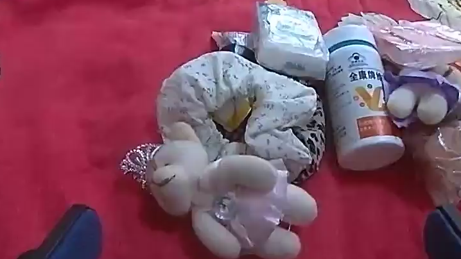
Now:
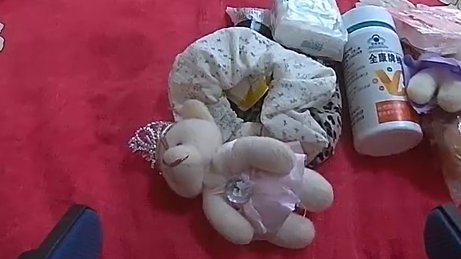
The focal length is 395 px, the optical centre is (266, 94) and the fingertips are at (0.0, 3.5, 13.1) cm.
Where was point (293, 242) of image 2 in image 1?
[280, 255]
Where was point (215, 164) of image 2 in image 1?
[202, 183]
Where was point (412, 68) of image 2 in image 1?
[392, 84]
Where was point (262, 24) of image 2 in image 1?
[246, 48]
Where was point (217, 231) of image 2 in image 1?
[206, 247]
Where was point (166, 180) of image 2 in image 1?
[156, 199]
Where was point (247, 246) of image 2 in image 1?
out of view
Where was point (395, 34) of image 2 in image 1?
[376, 52]
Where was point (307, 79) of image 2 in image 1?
[288, 99]
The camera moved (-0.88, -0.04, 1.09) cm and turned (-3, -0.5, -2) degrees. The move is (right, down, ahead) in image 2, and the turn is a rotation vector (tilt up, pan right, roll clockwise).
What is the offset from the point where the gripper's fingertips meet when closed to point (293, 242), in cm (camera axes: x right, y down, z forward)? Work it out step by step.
In image 1: (280, 255)
Lens distortion: too large to triangulate
Depth ~ 21.9 cm
Right of the camera ~ 1.6 cm
Down from the camera ~ 8.6 cm
Offset = (right, down, depth) - fingertips = (1.6, 8.6, 21.9) - (0.0, 3.5, 13.1) = (1.6, 5.1, 8.8) cm
Between the fingers? no
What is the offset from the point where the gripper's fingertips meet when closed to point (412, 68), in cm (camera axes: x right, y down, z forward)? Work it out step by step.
In image 1: (392, 84)
Lens distortion: too large to triangulate
Depth ~ 27.0 cm
Right of the camera ~ 10.5 cm
Down from the camera ~ -1.9 cm
Offset = (right, down, depth) - fingertips = (10.5, -1.9, 27.0) - (0.0, 3.5, 13.1) = (10.5, -5.4, 13.9) cm
Between the fingers? no
